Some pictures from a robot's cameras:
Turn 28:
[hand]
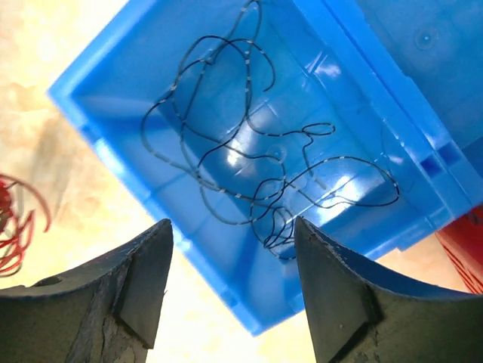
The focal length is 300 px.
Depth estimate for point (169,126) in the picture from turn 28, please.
about 276 millimeters
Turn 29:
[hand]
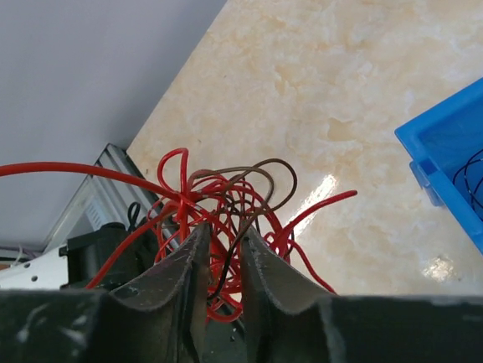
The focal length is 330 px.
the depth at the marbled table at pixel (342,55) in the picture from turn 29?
about 412 millimeters
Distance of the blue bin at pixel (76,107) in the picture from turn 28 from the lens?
about 177 millimeters
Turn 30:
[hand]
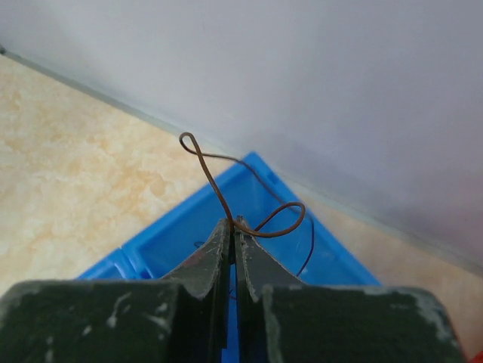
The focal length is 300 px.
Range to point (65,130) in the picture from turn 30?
about 467 millimeters
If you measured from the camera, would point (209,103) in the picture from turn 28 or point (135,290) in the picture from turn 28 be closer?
point (135,290) in the picture from turn 28
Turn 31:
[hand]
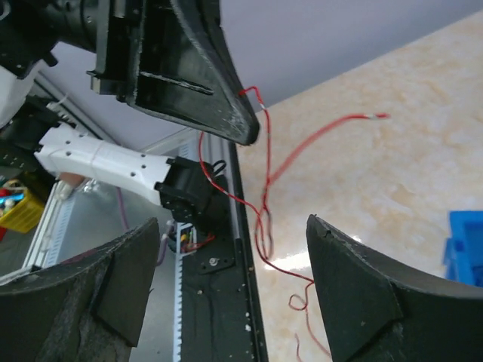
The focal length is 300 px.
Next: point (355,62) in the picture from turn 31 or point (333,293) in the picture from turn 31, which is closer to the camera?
point (333,293) in the picture from turn 31
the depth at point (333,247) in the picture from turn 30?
about 247 millimeters
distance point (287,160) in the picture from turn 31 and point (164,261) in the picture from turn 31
about 298 millimeters
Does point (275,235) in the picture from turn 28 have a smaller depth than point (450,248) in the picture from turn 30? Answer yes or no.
yes
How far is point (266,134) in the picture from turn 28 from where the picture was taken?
about 271 millimeters
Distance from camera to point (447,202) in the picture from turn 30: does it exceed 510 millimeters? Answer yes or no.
no
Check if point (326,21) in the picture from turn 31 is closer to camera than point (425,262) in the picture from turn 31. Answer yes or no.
no
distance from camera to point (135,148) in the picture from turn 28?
about 201 millimeters
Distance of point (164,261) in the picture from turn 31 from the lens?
about 548 millimeters
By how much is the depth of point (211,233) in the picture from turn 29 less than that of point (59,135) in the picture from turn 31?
285 millimeters
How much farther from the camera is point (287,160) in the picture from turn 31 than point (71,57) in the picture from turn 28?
277 millimeters
